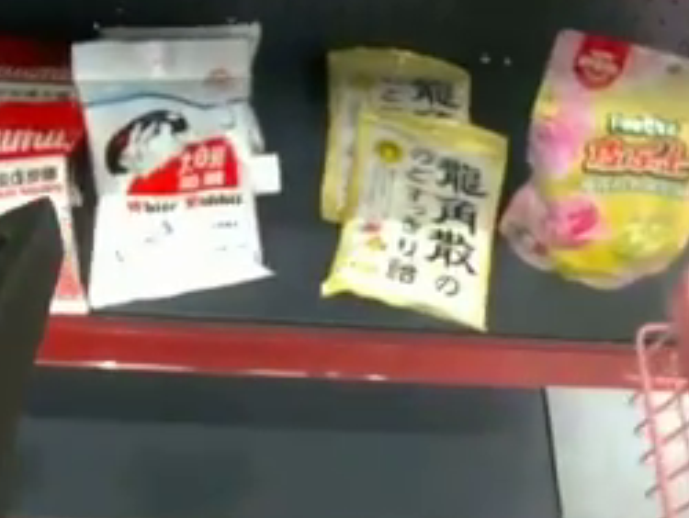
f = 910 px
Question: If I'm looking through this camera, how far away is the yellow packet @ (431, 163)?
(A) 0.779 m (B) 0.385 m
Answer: A

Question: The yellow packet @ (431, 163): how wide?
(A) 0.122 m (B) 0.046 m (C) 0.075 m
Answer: A

